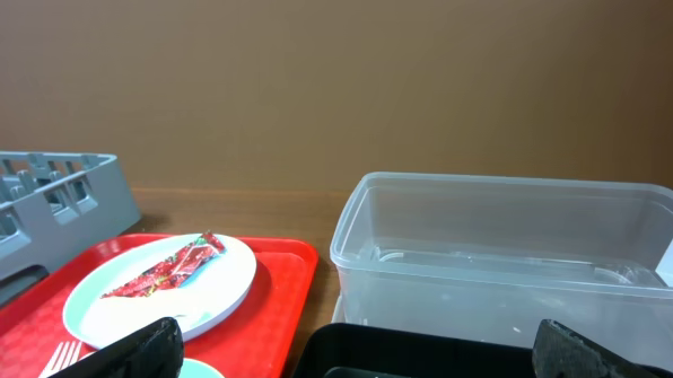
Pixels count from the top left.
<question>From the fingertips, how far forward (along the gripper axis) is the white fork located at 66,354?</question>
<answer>16.3 centimeters</answer>
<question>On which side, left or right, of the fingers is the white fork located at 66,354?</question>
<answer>Left</answer>
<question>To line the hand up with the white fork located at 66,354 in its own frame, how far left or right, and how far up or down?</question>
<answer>Left by 26.1 centimeters; down by 18.6 centimeters</answer>
